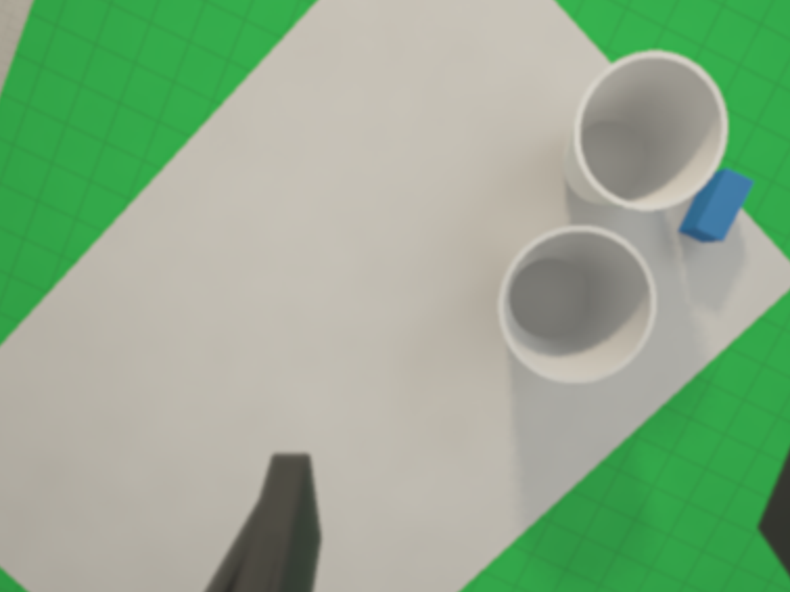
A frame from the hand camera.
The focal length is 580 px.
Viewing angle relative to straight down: 5°
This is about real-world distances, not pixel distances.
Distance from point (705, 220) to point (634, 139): 3.0 inches
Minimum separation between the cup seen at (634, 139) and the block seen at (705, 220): 1.4 inches
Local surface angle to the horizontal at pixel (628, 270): 81°
